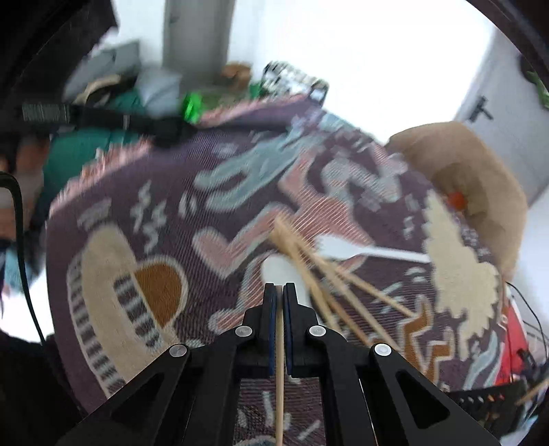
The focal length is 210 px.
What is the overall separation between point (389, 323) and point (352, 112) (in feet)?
5.908

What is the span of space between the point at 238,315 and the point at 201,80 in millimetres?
2742

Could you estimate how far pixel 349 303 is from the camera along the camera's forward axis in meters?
0.190

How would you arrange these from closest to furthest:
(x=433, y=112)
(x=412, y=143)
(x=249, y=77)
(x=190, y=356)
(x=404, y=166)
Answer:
(x=190, y=356) < (x=404, y=166) < (x=412, y=143) < (x=433, y=112) < (x=249, y=77)

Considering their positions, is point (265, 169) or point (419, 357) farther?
point (265, 169)

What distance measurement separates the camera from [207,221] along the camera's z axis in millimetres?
211

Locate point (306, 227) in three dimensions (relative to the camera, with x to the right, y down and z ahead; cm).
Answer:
(3.2, -1.0, 23.0)

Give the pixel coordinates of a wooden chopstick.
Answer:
(280, 377)

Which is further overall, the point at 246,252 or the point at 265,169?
the point at 265,169

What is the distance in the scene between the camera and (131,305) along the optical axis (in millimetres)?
149

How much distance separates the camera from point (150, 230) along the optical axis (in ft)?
0.632

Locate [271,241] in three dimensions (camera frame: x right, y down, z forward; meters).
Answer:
(-0.006, 0.005, 0.212)

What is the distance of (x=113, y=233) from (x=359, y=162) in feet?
1.226

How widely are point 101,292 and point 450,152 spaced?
31.25 inches

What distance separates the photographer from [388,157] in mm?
369

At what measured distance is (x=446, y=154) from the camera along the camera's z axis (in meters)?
0.440

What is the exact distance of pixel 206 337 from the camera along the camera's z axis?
0.490ft

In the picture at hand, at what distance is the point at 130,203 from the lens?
20.4 cm
